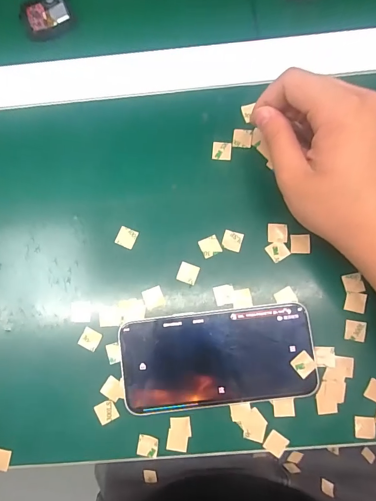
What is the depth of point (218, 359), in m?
0.26
